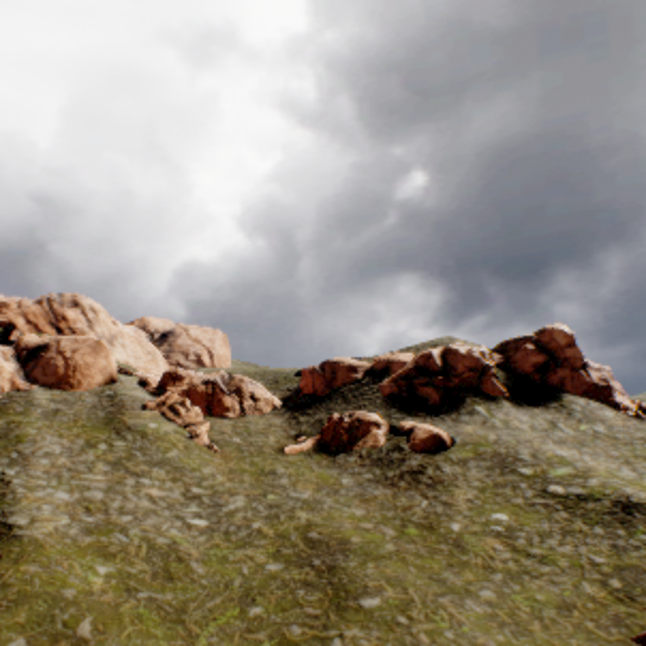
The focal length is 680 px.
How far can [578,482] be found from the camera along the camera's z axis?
50.8 metres

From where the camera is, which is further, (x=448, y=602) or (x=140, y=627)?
(x=448, y=602)

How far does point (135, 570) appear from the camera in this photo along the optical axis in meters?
38.3

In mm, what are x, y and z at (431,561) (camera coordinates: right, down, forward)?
(6438, 14753, 41057)

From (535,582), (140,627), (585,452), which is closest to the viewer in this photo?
(140,627)

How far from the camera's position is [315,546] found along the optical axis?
4273cm

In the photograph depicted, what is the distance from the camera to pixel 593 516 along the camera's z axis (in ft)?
153

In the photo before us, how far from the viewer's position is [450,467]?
53.6m

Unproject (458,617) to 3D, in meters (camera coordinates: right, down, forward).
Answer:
(6.92, 15.41, 34.72)

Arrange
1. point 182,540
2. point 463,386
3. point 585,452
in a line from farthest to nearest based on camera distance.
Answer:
point 463,386
point 585,452
point 182,540

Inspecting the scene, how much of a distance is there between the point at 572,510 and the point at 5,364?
53.9 metres

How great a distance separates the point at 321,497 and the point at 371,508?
4.10 metres

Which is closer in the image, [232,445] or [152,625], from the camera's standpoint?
[152,625]

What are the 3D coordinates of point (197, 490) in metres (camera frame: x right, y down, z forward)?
(-9.68, 13.15, 50.54)

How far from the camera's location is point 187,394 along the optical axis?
229 ft

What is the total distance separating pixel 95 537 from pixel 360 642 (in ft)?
60.5

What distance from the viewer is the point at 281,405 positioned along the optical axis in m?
75.0

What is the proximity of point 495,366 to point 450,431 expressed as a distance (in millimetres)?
13762

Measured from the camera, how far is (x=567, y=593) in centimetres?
3860

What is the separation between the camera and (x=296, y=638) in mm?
32842

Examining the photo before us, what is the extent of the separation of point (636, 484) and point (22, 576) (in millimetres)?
42367

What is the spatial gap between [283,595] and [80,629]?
11.2 m

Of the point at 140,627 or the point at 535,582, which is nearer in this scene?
the point at 140,627
